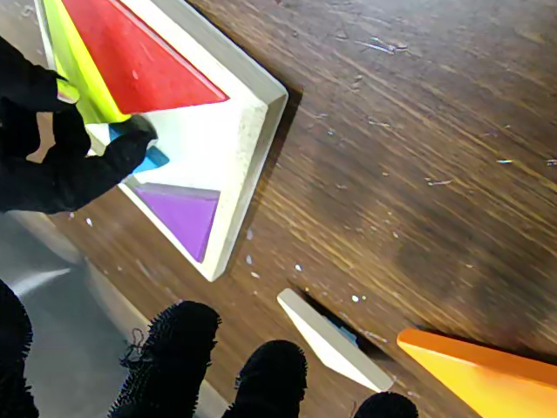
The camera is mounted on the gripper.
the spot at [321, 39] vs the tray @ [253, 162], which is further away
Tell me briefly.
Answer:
Farther: the tray @ [253, 162]
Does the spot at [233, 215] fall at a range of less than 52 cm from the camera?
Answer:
Yes.
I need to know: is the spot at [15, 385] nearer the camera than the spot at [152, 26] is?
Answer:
Yes.
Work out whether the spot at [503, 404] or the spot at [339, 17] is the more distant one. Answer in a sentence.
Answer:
The spot at [503, 404], it's more distant.
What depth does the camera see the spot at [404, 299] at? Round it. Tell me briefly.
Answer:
Close to 19 cm.
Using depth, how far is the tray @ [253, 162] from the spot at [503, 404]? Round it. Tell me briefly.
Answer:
About 13 cm, straight-line.
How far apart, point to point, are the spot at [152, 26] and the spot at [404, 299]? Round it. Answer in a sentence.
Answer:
My estimate is 15 cm.
